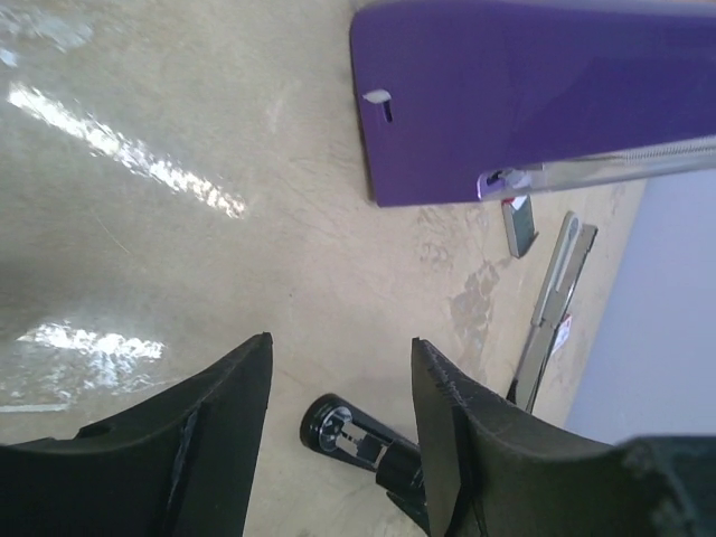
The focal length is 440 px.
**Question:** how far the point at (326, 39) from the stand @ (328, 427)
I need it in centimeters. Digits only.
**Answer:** 22

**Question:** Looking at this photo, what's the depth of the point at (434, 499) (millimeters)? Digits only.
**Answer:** 100

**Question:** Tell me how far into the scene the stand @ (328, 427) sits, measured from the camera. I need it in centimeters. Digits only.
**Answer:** 27

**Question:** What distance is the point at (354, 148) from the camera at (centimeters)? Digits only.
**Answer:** 24

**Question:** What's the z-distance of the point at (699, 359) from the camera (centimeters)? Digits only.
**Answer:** 78

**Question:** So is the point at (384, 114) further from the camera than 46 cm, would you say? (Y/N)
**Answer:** N

